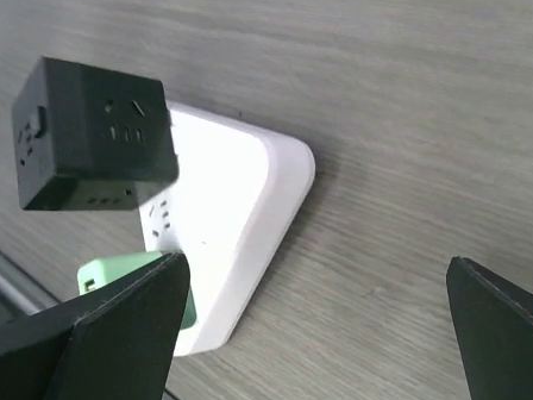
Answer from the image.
<question>If x increases rightward in the image, is the image x of the black cube adapter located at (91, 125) minus the image x of the white socket block located at (229, 211) negative or positive?</question>
<answer>negative</answer>
<question>Suppose a tracker confused the two and placed the green plug at the white socket block located at (229, 211)'s location. In the image, is its error toward the left or right?</question>
<answer>right</answer>
<question>In a top-to-bottom list of what's in the photo, would the green plug be placed ahead of the black cube adapter?</question>
<answer>no</answer>
